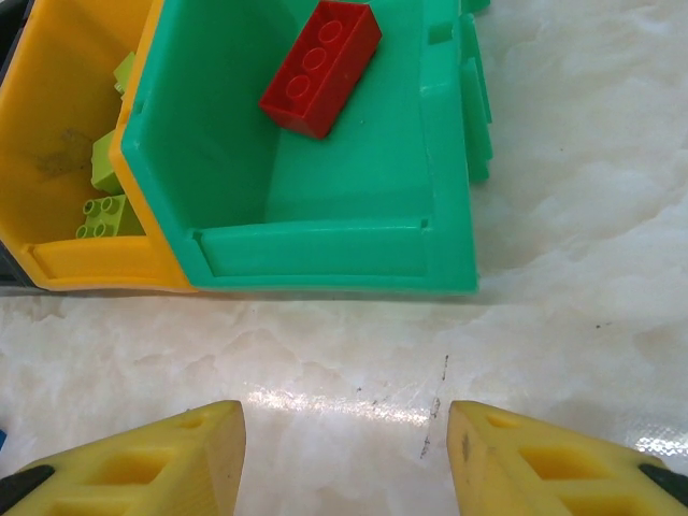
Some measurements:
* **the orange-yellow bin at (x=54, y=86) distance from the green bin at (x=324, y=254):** 20.7 cm
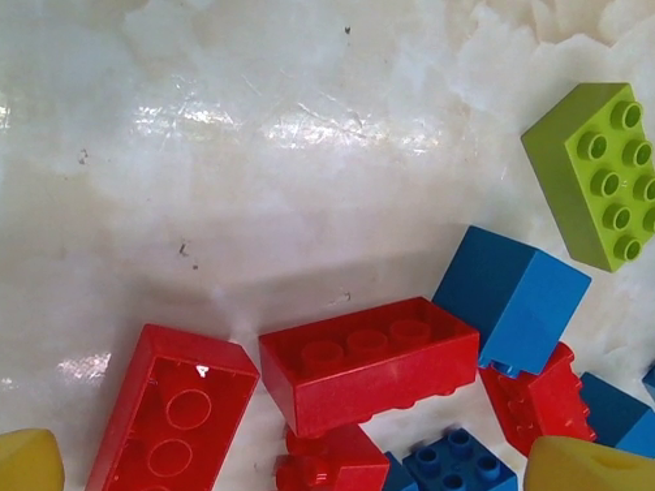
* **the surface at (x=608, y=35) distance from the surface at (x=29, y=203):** 20.1 cm
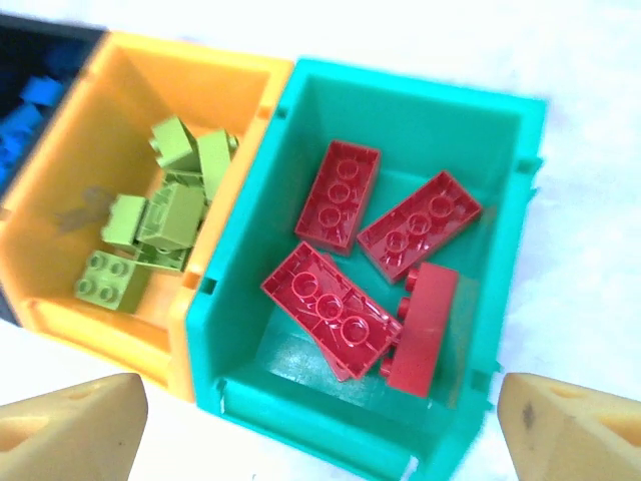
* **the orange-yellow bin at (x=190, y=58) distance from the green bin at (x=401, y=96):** 12.0 cm
